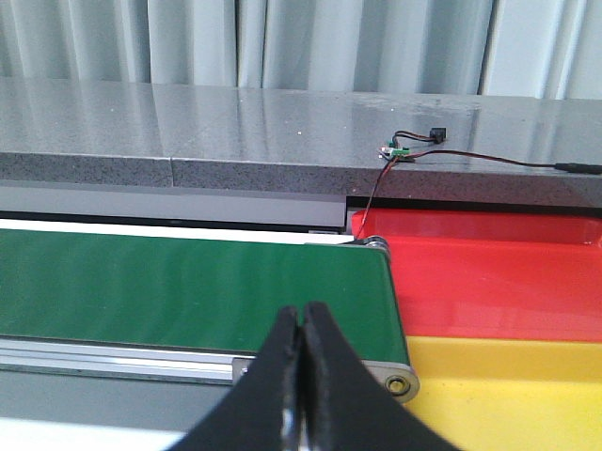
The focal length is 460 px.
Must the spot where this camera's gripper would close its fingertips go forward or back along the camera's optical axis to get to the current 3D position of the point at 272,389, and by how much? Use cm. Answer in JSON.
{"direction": "back", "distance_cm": 4.0}

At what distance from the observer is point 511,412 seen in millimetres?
338

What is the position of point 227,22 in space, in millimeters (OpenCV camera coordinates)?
(-158, -432, 1044)

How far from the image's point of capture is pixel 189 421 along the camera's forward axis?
324mm

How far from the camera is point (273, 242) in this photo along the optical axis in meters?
0.422

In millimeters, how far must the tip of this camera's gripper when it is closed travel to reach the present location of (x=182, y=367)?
205

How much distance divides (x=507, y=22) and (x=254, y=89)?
22.65 inches

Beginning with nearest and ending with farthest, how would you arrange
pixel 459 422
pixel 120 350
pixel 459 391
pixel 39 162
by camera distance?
pixel 120 350 → pixel 459 422 → pixel 459 391 → pixel 39 162

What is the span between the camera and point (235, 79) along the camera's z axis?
3.635 ft

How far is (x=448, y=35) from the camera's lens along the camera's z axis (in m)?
1.073

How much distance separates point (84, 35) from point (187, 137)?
2.073 feet

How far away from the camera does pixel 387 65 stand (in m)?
1.104

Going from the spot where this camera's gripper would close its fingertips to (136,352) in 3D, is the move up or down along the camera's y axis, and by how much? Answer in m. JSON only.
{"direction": "down", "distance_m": 0.055}

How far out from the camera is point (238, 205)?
602 millimetres

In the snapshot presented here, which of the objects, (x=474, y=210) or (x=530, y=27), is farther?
(x=530, y=27)

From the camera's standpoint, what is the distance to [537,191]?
553mm

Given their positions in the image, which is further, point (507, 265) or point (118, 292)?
point (507, 265)

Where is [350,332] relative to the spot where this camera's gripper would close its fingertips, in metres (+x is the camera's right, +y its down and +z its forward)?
(0.032, 0.047, 0.196)

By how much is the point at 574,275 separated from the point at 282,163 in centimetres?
35.4

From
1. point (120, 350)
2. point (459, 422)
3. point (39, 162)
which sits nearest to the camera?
point (120, 350)

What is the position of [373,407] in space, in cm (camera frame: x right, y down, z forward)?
(1.1, 2.9, 7.0)

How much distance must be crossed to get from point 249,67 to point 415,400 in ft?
2.948

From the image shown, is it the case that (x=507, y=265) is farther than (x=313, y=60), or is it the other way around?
(x=313, y=60)

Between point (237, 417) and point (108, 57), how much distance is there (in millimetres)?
1225

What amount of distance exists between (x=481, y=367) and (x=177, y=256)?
0.263 metres

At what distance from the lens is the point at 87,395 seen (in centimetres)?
32.6

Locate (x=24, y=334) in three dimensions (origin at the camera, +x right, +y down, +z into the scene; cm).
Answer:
(-17.6, 7.8, 30.2)
